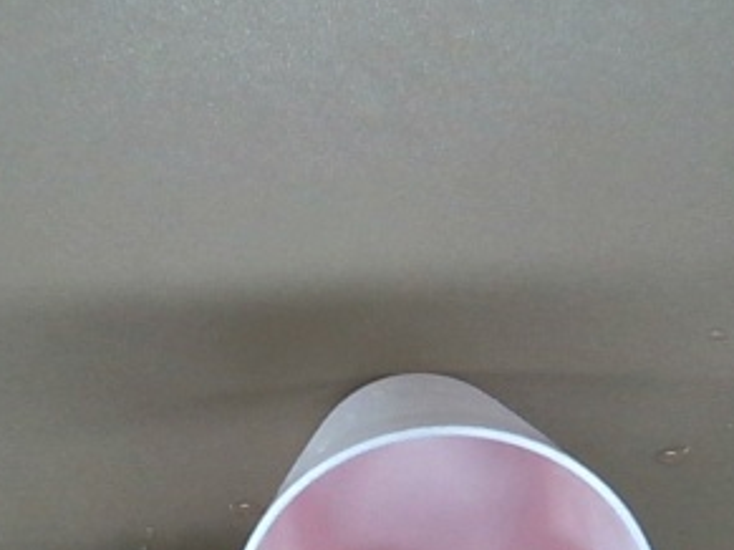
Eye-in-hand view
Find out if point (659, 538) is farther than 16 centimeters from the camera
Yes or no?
yes
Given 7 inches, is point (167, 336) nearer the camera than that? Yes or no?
no
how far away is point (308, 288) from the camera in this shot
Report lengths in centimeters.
24.3 centimeters
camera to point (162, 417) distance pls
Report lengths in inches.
9.7 inches
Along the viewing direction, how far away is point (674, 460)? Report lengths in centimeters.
25.3 centimeters
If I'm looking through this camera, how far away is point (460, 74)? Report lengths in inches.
9.3 inches
